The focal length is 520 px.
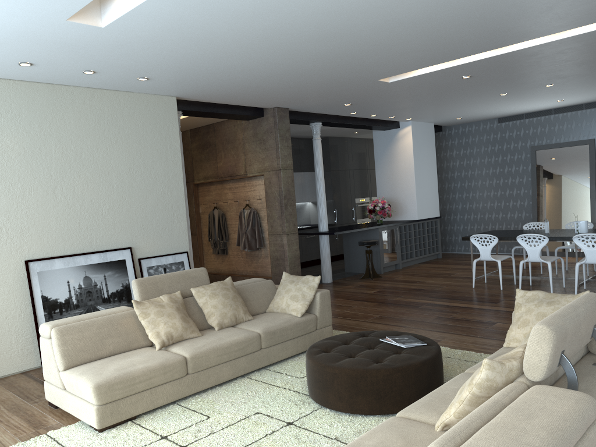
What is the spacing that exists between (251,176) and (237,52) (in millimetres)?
3649

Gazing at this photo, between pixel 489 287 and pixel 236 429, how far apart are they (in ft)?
18.0

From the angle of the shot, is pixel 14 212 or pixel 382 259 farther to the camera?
pixel 382 259

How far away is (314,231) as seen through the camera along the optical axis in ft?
31.6

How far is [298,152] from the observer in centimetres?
1214

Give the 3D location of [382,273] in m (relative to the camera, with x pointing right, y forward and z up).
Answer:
(1.62, 9.93, -0.97)

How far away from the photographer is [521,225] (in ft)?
36.5

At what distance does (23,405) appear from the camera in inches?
170

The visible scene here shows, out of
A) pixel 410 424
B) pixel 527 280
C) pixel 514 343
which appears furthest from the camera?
pixel 527 280

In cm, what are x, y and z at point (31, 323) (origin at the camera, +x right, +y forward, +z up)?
(-277, 536, -104)

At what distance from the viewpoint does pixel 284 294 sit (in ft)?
17.5

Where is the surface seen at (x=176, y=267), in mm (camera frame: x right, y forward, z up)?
(-1550, 6562, -559)

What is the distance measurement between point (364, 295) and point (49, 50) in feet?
17.7

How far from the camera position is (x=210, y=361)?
428 centimetres

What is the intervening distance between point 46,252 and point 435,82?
5.28m

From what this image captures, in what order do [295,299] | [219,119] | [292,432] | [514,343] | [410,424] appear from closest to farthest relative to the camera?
1. [410,424]
2. [292,432]
3. [514,343]
4. [295,299]
5. [219,119]

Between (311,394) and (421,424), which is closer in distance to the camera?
(421,424)

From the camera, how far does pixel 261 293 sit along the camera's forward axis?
5487 millimetres

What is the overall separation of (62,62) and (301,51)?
7.41ft

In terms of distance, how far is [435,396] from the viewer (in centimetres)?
292

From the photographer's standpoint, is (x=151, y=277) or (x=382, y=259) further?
(x=382, y=259)

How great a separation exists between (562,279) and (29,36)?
25.4 feet

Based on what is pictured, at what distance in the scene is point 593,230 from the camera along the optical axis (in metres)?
7.99
